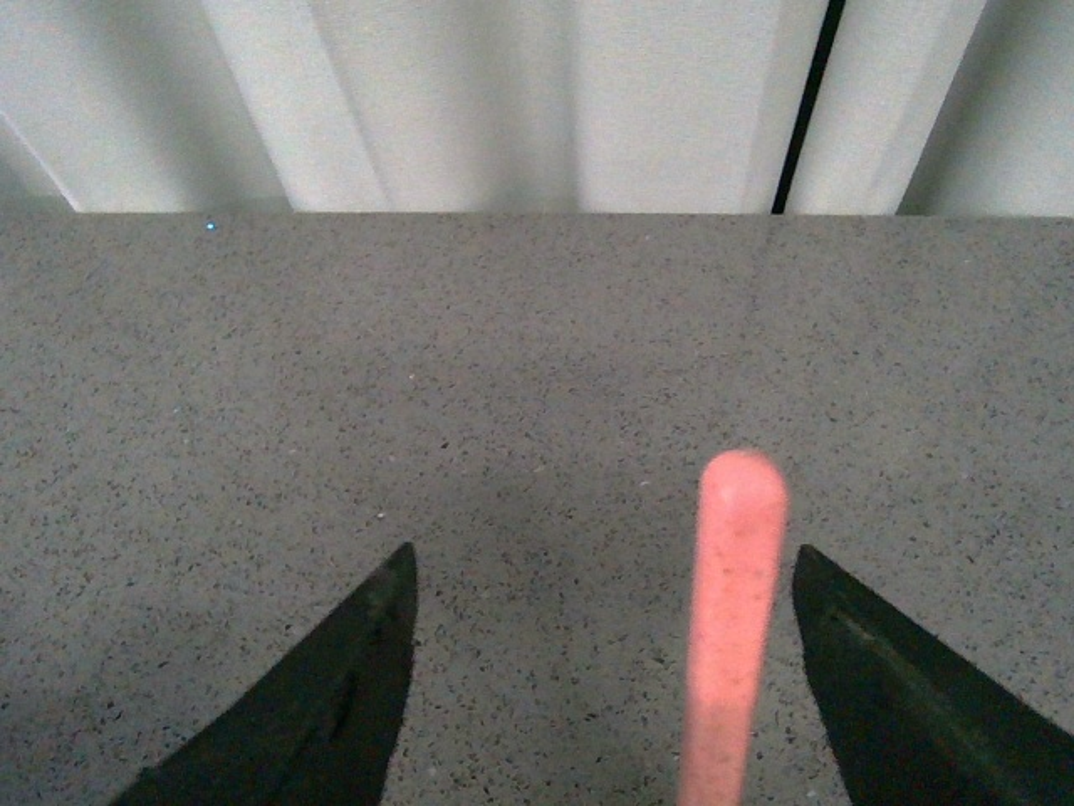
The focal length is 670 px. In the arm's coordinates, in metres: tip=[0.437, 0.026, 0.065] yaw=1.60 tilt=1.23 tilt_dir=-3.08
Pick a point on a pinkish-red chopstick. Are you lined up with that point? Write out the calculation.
Pinkish-red chopstick: pixel (732, 628)
Where the gripper would land if lowered straight down: (605, 788)
Error right in the image ≈ 0.013 m
Error up in the image ≈ -0.023 m (measured parallel to the ground, though from here the point appears above the landing spot)
Image right, in the arm's axes = (cos(yaw), sin(yaw)) = (cos(1.60), sin(1.60)) = (-0.029, 1.000)
Image up, in the arm's axes = (-sin(yaw), cos(yaw)) = (-1.000, -0.029)
Move = error right * image right + error up * image up = 0.013 * (-0.029, 1.000) + (-0.023) * (-1.000, -0.029) = (0.023, 0.014) m
Target = tip + move = (0.437, 0.026) + (0.023, 0.014) = (0.460, 0.040) m
Distance to move = sqrt(0.023^2 + 0.014^2) = 0.027 m
Lined up (within 0.02 m)? 0.027 >= 0.02, so no
